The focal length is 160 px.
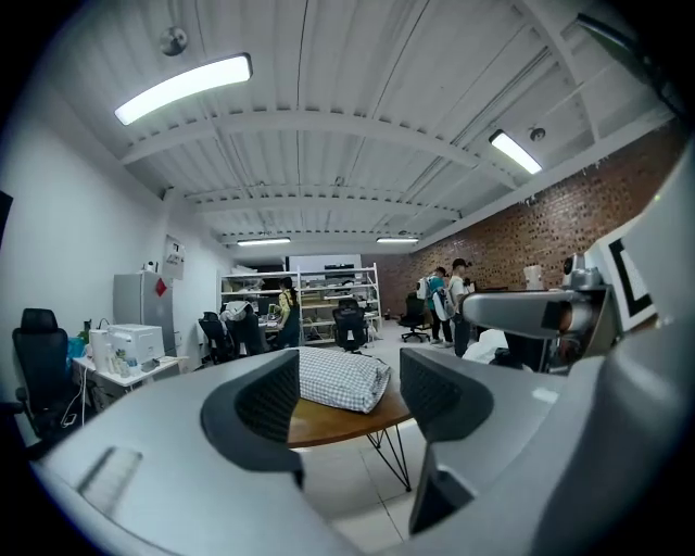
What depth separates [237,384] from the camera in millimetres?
53

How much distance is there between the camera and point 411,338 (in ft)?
10.41

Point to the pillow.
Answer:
(341, 378)
